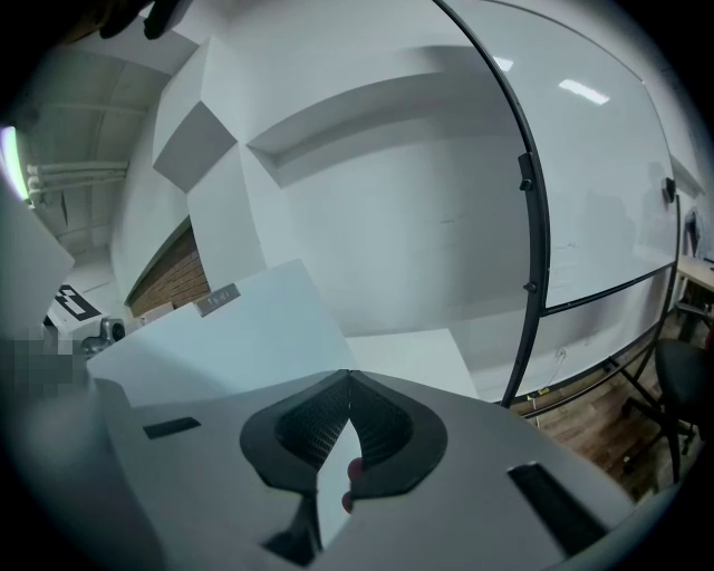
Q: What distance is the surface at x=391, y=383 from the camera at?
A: 9.2 cm.
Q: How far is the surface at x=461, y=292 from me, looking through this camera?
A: 56.3 cm.
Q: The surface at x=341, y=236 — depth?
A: 60.5 cm.
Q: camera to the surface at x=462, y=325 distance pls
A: 59.8 cm.
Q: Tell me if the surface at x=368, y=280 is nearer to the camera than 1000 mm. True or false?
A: True.
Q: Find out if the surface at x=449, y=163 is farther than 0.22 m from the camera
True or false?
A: True.
